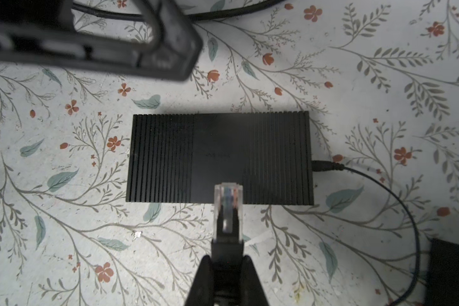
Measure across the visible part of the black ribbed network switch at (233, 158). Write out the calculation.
Physical size ~ 13.9 cm
Opposite edges: (129, 158), (310, 158)
Apparent size = 310 - 129 = 181 px
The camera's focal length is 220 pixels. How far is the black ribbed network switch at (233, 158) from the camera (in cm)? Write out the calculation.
Depth = focal length * physical size / apparent size = 220 * 13.9 / 181 = 16.9 cm
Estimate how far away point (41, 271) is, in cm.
18.6
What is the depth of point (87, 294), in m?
0.18
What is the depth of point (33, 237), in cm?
19.3
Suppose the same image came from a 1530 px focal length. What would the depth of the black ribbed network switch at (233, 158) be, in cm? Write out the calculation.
Depth = focal length * physical size / apparent size = 1530 * 13.9 / 181 = 117.5 cm
